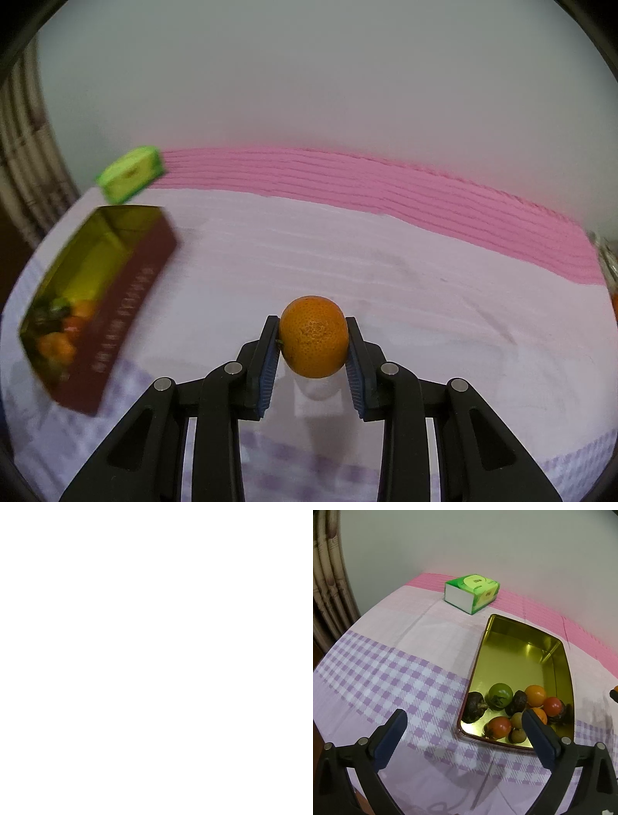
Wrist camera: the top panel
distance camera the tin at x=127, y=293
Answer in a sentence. I'd estimate 17.6cm.
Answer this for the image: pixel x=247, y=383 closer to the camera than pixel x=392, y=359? Yes
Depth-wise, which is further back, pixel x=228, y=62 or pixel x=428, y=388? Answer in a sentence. Pixel x=228, y=62 lies farther out.
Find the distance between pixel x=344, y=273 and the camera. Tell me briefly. 21.2cm.
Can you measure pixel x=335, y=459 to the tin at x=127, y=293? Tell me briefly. Somewhere around 22.0cm.
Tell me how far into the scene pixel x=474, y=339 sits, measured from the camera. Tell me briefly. About 15.9cm from the camera.
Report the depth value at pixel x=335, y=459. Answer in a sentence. The camera is 11.4cm from pixel x=335, y=459.
